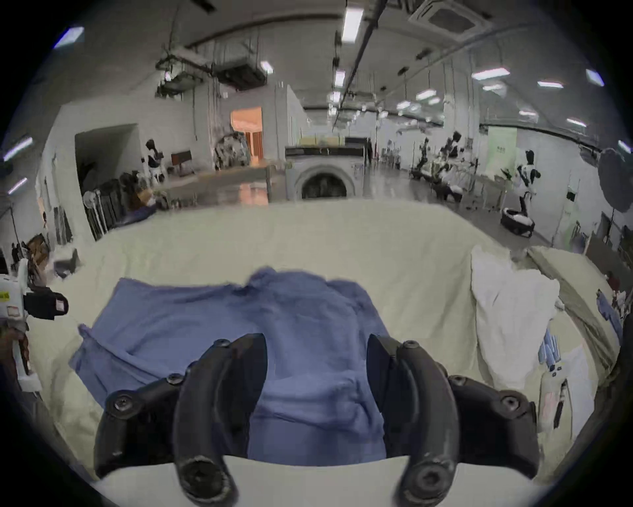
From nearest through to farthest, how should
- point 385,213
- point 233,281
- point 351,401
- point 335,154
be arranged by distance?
point 351,401 → point 233,281 → point 385,213 → point 335,154

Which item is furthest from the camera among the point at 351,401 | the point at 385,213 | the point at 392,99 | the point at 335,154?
the point at 392,99

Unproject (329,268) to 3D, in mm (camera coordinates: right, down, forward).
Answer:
(29, 33, 407)

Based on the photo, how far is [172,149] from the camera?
12.462ft

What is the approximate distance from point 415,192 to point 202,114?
6639 millimetres

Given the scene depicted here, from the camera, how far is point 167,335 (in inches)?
9.48

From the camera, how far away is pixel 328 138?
6500mm

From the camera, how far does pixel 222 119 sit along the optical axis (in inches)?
189.14

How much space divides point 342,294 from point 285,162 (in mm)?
1211

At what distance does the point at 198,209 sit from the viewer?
0.854 meters

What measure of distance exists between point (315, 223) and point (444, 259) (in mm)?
410

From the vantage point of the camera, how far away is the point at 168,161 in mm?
3794

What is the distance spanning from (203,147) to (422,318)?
668.7 centimetres

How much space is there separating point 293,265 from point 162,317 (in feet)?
0.999

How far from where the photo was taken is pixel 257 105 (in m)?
4.655

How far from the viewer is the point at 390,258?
433 mm

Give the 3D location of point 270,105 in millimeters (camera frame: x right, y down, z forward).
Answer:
(-1478, -4735, 4669)

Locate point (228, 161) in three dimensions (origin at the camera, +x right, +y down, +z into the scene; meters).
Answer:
(-0.593, -0.623, 1.081)

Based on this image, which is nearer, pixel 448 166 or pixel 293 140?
pixel 448 166

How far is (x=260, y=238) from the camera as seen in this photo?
539mm

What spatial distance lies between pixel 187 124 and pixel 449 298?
7011 mm

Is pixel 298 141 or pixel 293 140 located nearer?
pixel 293 140
